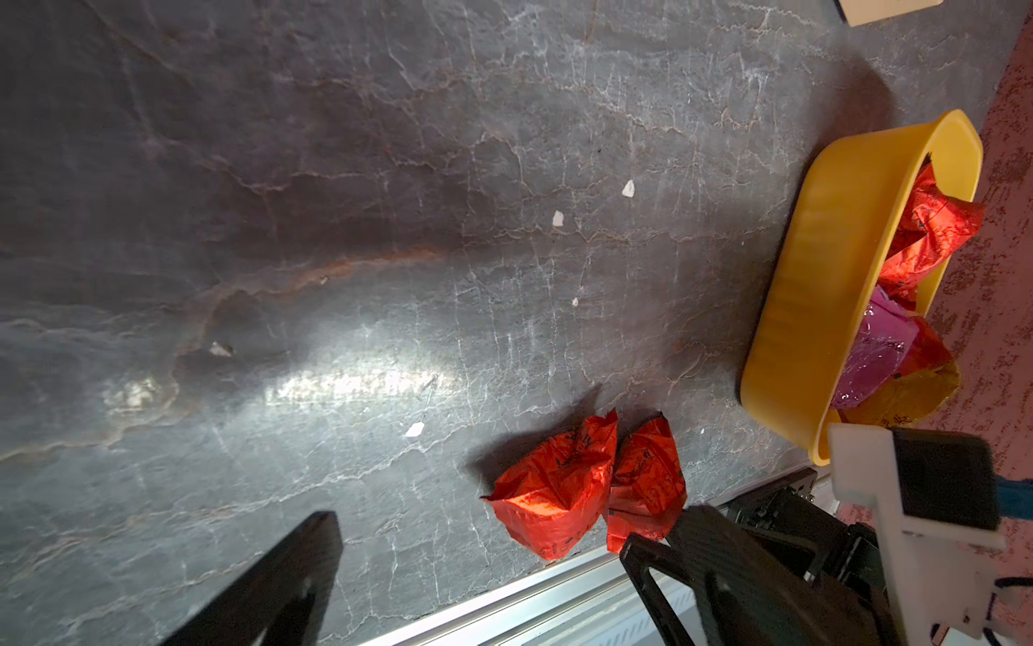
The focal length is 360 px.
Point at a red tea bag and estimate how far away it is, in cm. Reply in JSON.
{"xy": [546, 499], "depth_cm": 17.8}
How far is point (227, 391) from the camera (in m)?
0.126
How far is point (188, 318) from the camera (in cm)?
11.5
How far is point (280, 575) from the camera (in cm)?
7.3
